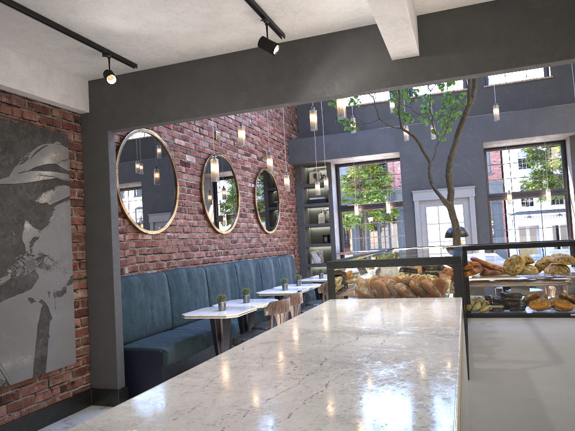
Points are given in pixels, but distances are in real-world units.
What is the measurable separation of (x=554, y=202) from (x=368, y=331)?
9411 mm

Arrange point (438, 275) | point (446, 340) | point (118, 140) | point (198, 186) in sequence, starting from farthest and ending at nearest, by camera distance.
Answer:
point (198, 186)
point (118, 140)
point (438, 275)
point (446, 340)

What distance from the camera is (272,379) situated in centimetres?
86

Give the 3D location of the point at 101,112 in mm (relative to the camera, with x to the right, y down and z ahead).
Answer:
(-1723, -997, 4608)

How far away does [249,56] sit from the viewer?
4115mm

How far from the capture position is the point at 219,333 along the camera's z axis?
4855 millimetres

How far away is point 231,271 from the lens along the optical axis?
708cm

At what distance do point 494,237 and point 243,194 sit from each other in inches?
199

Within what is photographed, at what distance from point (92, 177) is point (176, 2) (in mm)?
2015

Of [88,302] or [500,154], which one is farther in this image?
[500,154]

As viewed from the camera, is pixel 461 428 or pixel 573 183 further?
pixel 573 183

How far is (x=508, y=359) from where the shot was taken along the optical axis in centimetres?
207

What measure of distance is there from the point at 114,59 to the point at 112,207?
1.31m

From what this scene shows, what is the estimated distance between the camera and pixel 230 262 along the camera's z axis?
293 inches

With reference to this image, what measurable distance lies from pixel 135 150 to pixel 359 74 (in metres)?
2.74

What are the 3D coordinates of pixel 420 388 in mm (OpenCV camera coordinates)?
(206, 259, 769)

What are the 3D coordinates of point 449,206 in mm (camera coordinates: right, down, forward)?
(1523, -126, 4683)

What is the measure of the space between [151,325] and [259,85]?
272 cm

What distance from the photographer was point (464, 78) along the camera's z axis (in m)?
3.62

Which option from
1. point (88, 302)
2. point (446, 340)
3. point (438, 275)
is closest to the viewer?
point (446, 340)

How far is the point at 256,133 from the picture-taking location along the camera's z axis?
874 centimetres

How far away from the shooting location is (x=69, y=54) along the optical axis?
159 inches

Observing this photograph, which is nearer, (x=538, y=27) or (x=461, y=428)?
(x=461, y=428)
